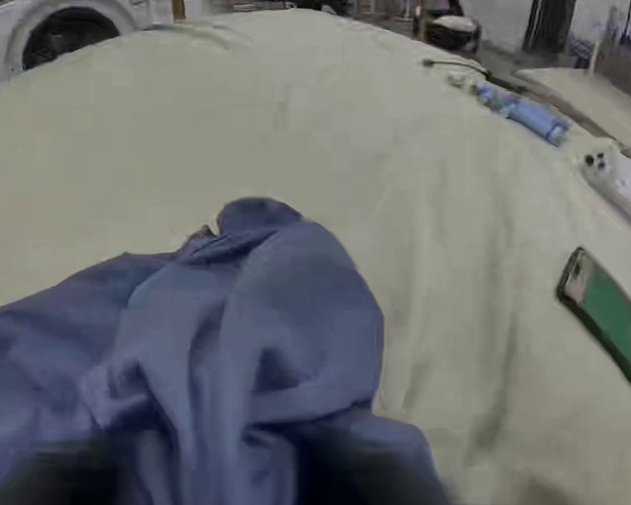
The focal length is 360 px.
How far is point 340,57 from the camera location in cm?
53.3

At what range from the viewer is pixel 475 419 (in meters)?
0.170

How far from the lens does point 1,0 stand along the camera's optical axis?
0.569 m

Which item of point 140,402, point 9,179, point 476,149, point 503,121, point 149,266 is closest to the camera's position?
point 140,402

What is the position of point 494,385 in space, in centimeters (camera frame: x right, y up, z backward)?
(10.7, -7.2, -18.5)

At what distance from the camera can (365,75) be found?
48.1cm

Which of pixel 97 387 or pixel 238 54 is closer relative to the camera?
pixel 97 387

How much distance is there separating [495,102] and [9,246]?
0.638 meters

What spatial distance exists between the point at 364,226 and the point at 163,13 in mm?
1233

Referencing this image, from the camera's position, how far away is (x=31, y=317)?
0.155 m

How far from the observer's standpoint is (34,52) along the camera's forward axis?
2.515 ft

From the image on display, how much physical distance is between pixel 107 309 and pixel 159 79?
37.2cm

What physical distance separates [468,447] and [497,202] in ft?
0.720

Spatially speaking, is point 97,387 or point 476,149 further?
point 476,149

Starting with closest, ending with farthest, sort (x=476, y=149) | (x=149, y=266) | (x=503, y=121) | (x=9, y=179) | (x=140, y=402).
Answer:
(x=140, y=402), (x=149, y=266), (x=9, y=179), (x=476, y=149), (x=503, y=121)

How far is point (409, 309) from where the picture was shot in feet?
0.691

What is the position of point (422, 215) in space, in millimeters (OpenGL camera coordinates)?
(84, 28, -272)

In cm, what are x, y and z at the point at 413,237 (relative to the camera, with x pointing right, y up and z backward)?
(7.1, 1.1, -25.3)

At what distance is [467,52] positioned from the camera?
3358 mm

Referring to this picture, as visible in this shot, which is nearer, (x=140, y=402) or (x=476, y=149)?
(x=140, y=402)

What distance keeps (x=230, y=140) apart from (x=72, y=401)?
0.253 m

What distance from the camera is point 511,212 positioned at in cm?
30.0

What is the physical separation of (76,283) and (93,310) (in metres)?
0.028
